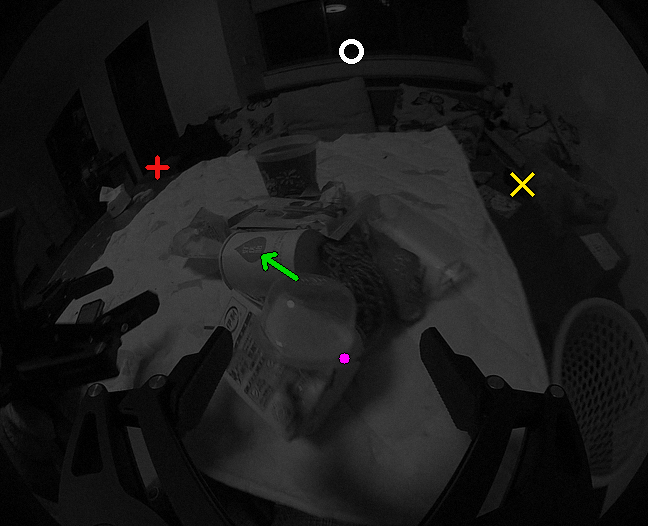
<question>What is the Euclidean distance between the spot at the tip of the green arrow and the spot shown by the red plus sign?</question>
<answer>approx. 193 centimetres</answer>
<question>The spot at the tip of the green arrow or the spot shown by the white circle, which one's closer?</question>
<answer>the spot at the tip of the green arrow</answer>
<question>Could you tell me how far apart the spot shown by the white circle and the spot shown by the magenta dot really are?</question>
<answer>approx. 263 centimetres</answer>
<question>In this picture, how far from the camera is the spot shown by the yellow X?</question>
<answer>approx. 81 centimetres</answer>
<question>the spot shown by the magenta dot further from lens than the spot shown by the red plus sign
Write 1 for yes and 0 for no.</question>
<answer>0</answer>
